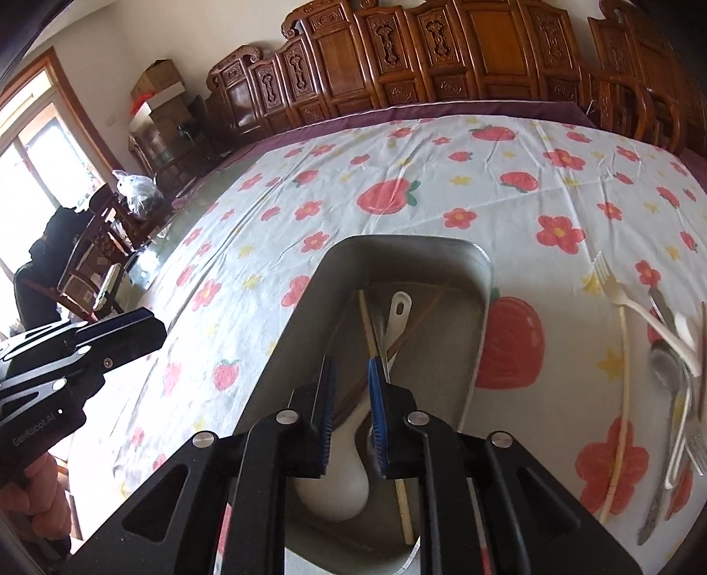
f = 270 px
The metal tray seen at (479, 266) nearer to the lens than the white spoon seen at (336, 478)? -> nope
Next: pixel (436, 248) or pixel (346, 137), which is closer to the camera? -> pixel (436, 248)
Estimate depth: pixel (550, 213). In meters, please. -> 0.219 metres
